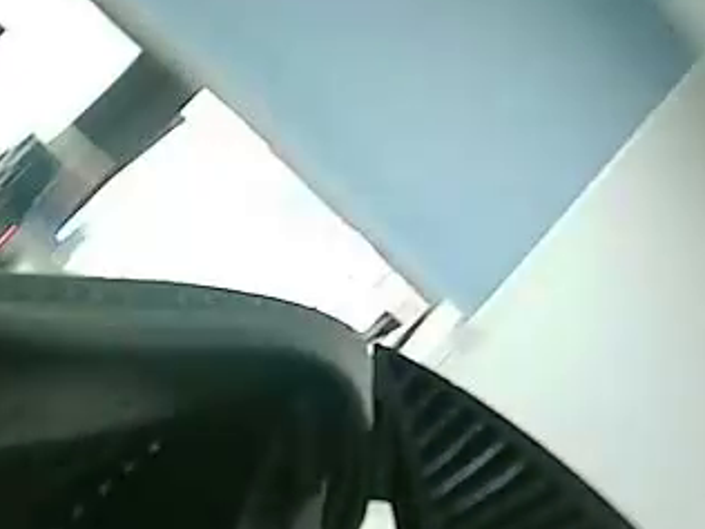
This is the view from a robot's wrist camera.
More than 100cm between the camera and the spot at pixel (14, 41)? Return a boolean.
True
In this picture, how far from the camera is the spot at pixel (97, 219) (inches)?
About 91.0in
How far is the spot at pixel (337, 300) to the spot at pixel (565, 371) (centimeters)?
About 57.0cm
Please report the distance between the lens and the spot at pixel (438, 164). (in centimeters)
About 225.3cm
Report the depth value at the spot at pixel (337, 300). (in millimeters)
About 2439mm
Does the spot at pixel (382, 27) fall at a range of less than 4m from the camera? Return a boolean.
True
